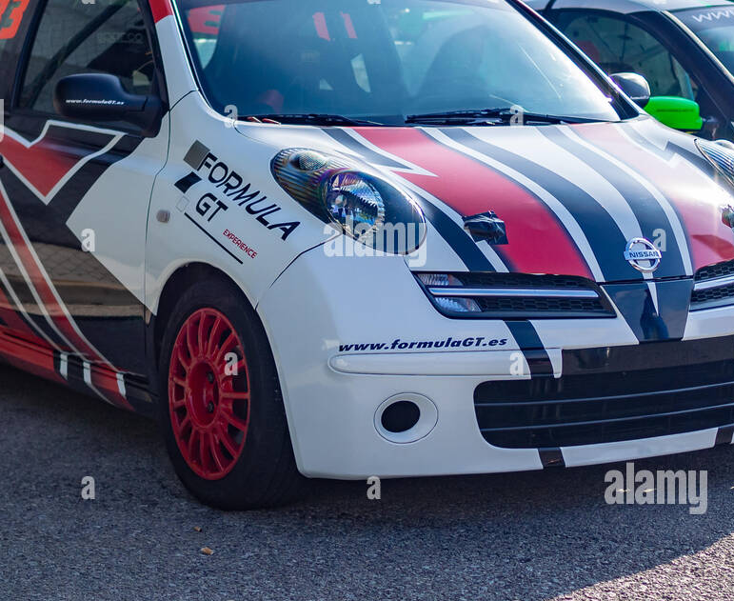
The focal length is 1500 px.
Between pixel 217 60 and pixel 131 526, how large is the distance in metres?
1.52

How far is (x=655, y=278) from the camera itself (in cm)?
417

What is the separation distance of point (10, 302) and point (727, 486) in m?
2.64

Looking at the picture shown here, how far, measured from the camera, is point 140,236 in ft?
15.2

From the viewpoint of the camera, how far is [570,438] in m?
4.11

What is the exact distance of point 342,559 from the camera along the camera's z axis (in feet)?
12.9

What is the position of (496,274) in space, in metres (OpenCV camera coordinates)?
(0.35, -0.07, 4.01)

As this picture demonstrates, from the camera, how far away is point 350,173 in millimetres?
4157

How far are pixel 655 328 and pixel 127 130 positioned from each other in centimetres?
185

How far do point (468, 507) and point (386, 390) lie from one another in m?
0.67

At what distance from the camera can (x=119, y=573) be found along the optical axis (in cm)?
386

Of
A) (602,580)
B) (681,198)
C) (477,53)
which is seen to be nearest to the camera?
(602,580)

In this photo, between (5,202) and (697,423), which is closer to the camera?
(697,423)

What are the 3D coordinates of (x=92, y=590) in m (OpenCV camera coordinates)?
(-0.68, 0.72, 3.73)

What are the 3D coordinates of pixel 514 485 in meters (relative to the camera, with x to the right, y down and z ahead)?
(0.46, 0.57, 4.64)

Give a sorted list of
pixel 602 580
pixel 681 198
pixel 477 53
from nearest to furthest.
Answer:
1. pixel 602 580
2. pixel 681 198
3. pixel 477 53

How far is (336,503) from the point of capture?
444cm

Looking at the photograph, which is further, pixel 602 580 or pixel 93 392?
pixel 93 392

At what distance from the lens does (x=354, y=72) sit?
4942 millimetres

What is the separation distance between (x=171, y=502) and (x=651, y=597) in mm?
1557

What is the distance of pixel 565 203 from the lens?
424 cm

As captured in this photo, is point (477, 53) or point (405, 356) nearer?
point (405, 356)

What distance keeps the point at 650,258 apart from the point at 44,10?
2656 mm
